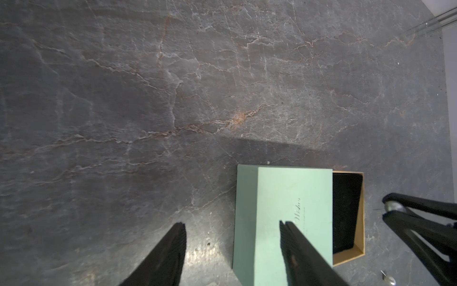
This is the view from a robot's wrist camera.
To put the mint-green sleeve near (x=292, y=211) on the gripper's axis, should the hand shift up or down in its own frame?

down

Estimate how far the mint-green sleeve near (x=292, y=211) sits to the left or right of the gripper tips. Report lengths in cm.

5.3 to the right

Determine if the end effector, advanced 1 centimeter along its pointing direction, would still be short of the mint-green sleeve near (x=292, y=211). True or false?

true

